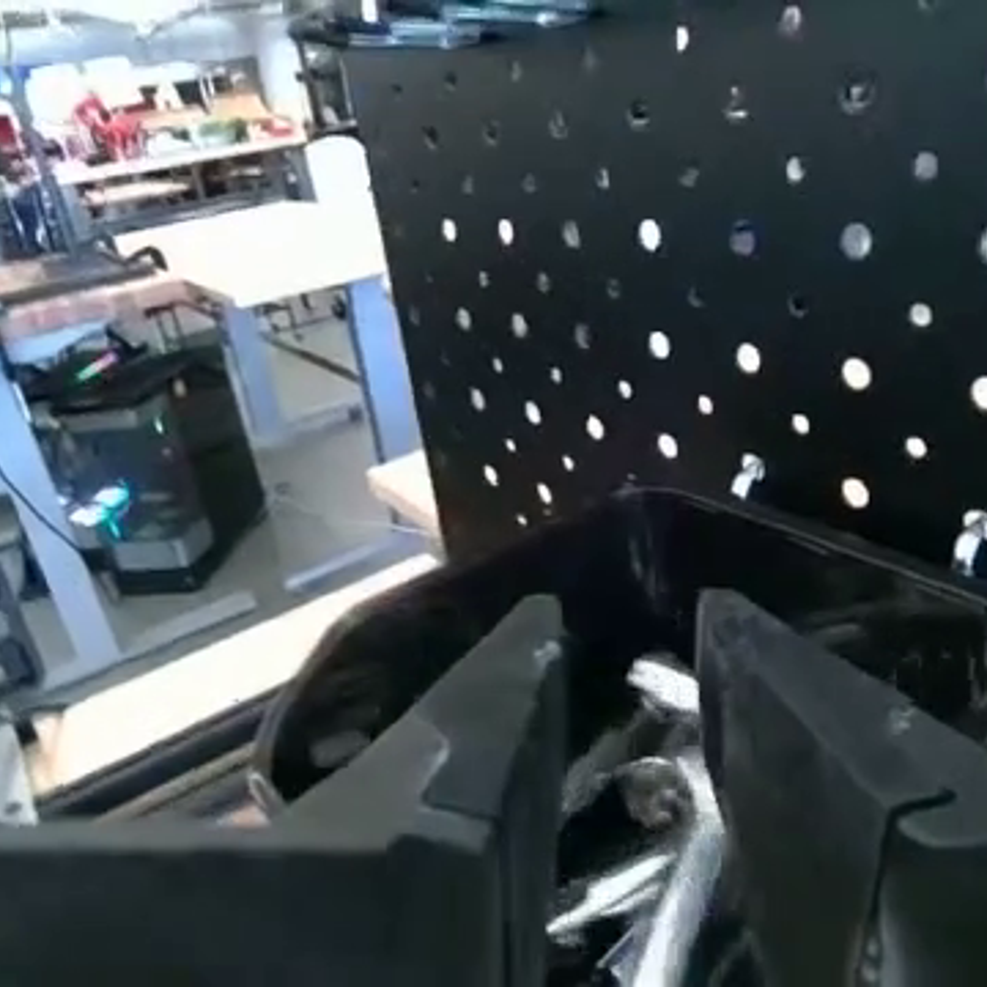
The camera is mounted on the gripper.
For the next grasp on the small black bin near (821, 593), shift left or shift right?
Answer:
right
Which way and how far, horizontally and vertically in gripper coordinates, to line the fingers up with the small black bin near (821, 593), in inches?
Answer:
right by 1.8 in, down by 1.0 in
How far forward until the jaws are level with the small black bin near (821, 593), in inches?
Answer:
2.4 in
